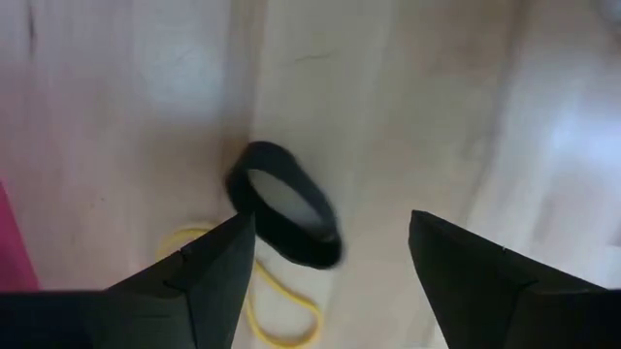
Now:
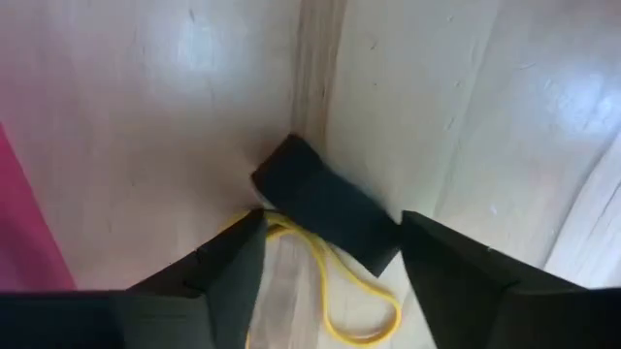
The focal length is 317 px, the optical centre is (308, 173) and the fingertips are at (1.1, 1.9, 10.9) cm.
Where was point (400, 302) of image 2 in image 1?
[321, 311]
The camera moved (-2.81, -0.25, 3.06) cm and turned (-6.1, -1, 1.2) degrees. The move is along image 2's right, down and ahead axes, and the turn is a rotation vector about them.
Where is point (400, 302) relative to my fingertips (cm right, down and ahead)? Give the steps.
Match in image 1: (321, 311)
Lens distortion: small
With the camera's turn undone = (321, 311) rotated by (6.1, 1, -1.2) degrees = (328, 272)
Disparity in x = 328 - 400 = -72 px
Pixels from centre = 328 - 308 = 20 px
Depth = (focal length * move right - pixels from centre * move ahead) / disparity = (317 * (-2.81) - 20 * 3.06) / (-72) = (-890.77 - 61.2) / (-72) = -951.97 / (-72) = 13.2 cm
Right of the camera = (x - centre x) * depth / focal length = (400 - 308) * 13.2 / 317 = 3.8 cm
Down from the camera = (y - centre y) * depth / focal length = (302 - 173) * 13.2 / 317 = 5.4 cm
Offset = (right, down, depth) - fingertips = (3.8, 5.4, 13.2) - (1.1, 1.9, 10.9) = (2.7, 3.5, 2.3) cm
Is that point where the fingertips would close? no
